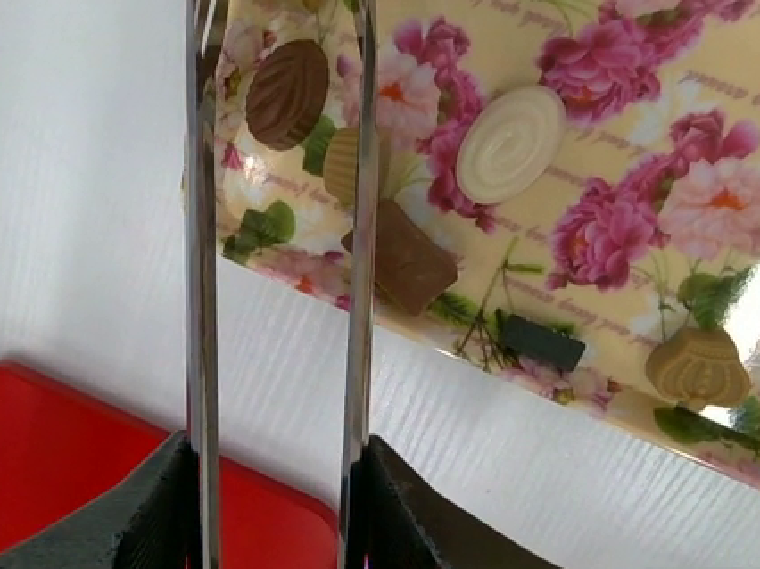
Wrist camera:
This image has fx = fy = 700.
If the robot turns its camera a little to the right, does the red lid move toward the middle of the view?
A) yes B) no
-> B) no
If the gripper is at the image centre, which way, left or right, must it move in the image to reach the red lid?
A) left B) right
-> A) left
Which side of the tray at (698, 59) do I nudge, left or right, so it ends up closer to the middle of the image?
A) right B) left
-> A) right
